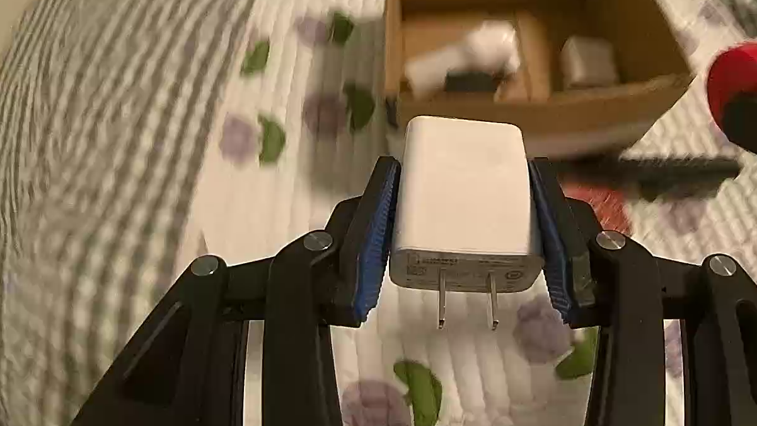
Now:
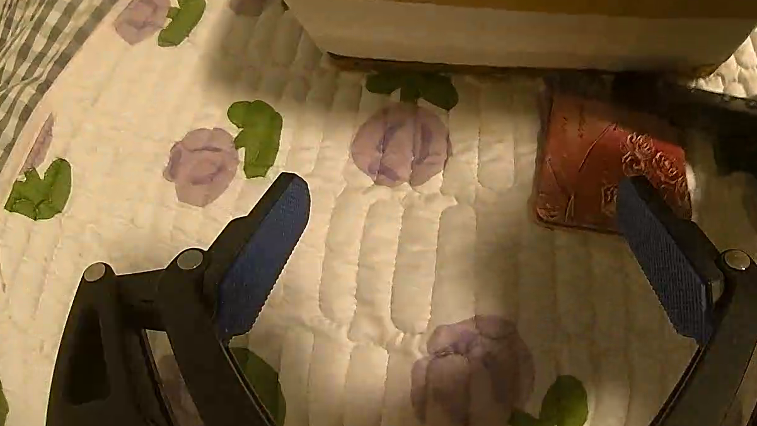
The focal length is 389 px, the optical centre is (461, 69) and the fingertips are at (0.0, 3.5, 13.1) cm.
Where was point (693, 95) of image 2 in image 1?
[623, 164]
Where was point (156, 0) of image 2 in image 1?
[244, 128]
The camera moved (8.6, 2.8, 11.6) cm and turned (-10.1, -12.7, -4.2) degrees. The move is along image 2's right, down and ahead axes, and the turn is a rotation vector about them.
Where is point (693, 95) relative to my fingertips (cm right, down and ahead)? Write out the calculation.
In image 1: (623, 164)
Lens distortion: too large to triangulate
Estimated depth ≈ 15.7 cm
Right of the camera ≈ 10.8 cm
Down from the camera ≈ 1.2 cm
Offset = (right, down, depth) − fingertips = (10.8, 1.2, 15.7) − (0.0, 3.5, 13.1) = (10.8, -2.3, 2.6) cm
Between the fingers? no
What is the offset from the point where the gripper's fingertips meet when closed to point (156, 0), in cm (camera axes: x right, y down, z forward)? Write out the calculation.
In image 1: (244, 128)
Lens distortion: too large to triangulate
Estimated depth ≈ 18.9 cm
Right of the camera ≈ -19.5 cm
Down from the camera ≈ -4.4 cm
Offset = (right, down, depth) − fingertips = (-19.5, -4.4, 18.9) − (0.0, 3.5, 13.1) = (-19.5, -7.9, 5.8) cm
Between the fingers? no
